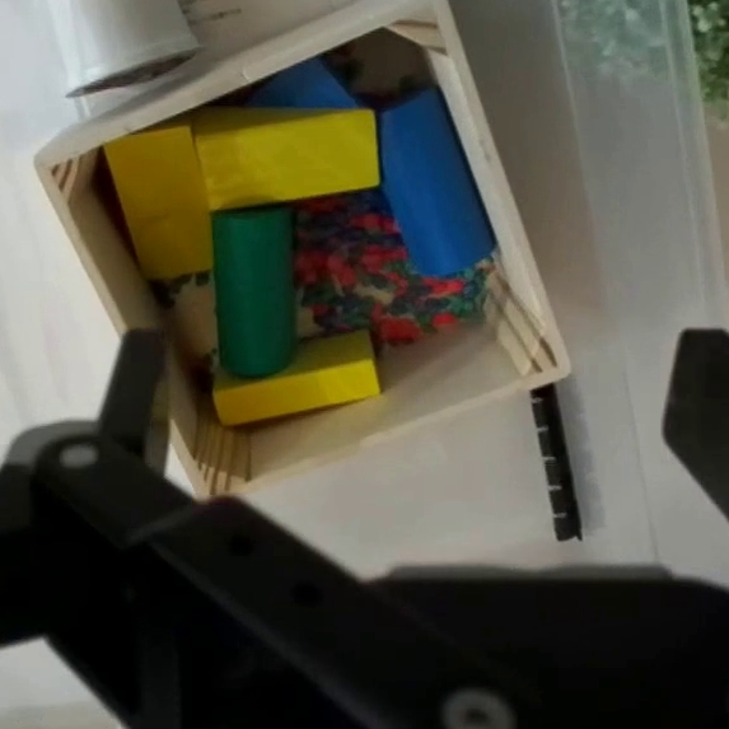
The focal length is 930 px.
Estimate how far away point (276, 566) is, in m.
0.089
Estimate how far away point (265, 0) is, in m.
0.332
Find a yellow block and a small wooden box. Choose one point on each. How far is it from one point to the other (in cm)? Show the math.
Yellow block: pixel (331, 377), depth ~ 33.5 cm
Small wooden box: pixel (495, 358), depth ~ 32.6 cm
Gap in the image plane ~ 5.7 cm
Depth gap = 33.5 - 32.6 = 0.9 cm
Straight-line distance = sqrt(gap in the image plane**2 + depth gap**2) = sqrt(5.7**2 + 0.9**2) = 5.8 cm
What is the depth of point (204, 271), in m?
0.347
